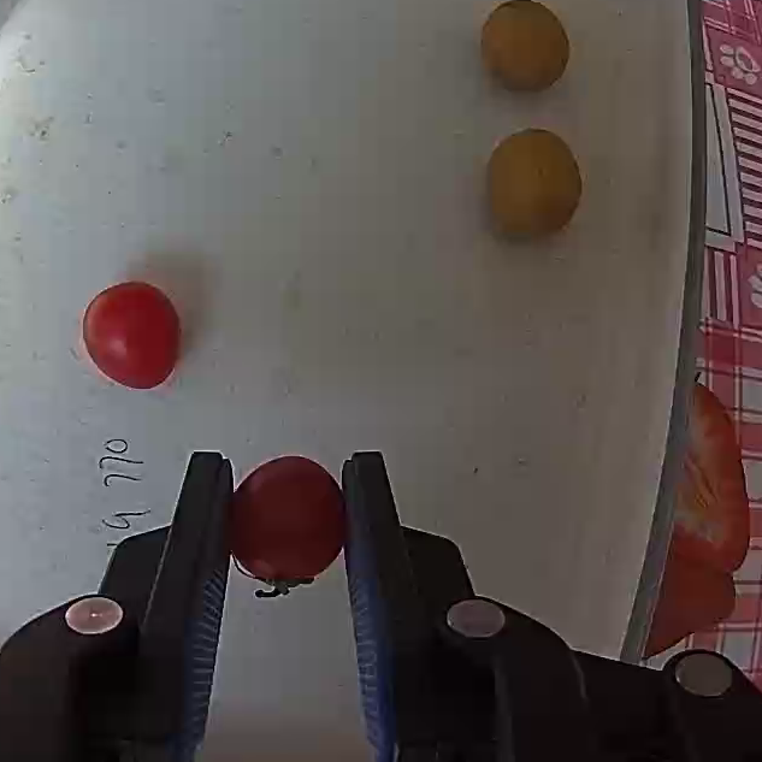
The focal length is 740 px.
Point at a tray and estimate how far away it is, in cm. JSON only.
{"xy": [196, 68], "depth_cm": 20.5}
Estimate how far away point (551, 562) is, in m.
0.169
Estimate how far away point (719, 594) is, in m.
0.172
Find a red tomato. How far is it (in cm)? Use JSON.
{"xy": [130, 328], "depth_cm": 16.0}
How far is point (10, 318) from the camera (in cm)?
17.6
